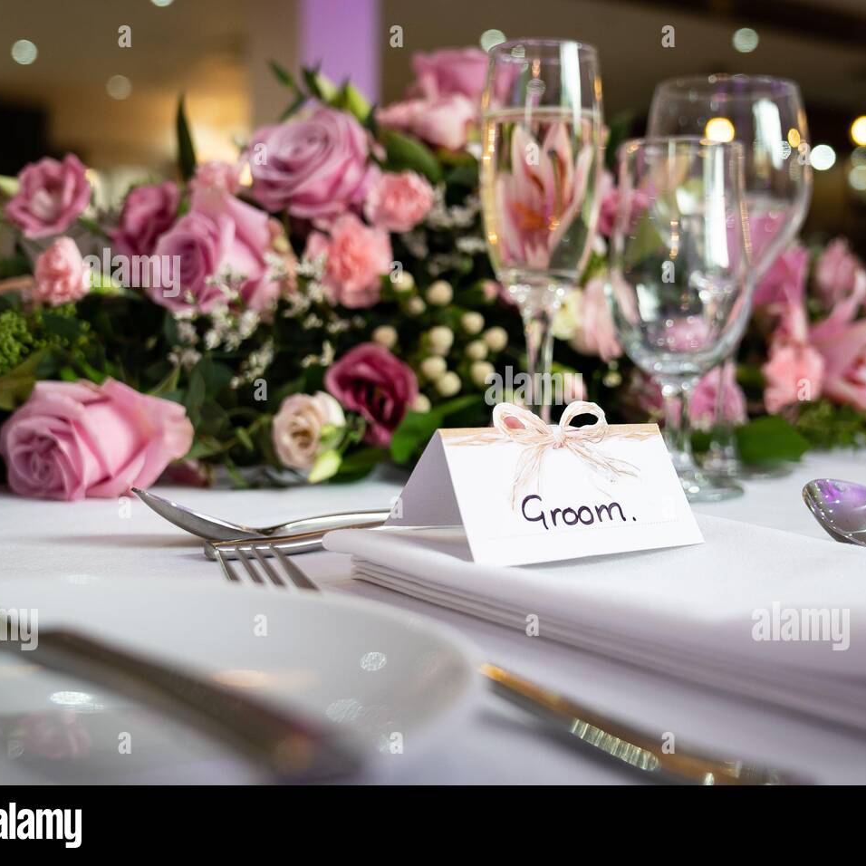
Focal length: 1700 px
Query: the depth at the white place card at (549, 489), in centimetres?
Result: 57.4 centimetres.
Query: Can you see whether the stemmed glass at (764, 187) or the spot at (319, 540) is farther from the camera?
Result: The stemmed glass at (764, 187).
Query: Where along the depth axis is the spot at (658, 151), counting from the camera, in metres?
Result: 0.728 metres.
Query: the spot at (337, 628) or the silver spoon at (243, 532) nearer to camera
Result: The spot at (337, 628).
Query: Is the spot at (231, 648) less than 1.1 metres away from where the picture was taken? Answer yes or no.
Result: Yes.
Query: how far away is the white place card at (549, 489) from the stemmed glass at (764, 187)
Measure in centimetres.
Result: 38.4 centimetres.
